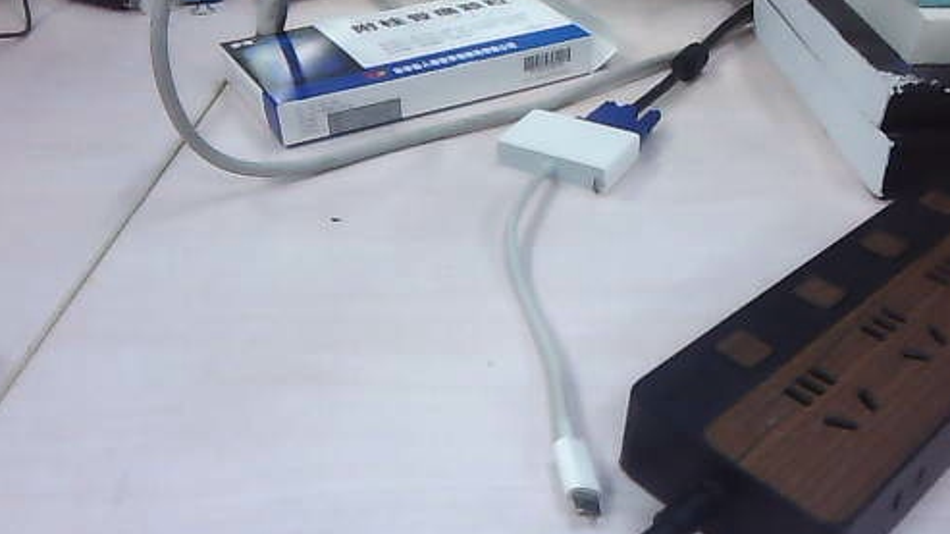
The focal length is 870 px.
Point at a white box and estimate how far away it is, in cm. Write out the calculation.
Position in the image: (378, 66)
Opposite edges: (248, 96), (580, 24)
Apparent span = √((580 − 248)² + (96 − 24)²) = 340 px
Real span ≈ 19.2 cm
Depth = focal length × real span ÷ apparent span = 870 × 19.2 ÷ 340 = 49.1 cm
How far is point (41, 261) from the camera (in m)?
0.359
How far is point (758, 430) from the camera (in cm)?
24.1
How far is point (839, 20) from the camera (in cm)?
44.2
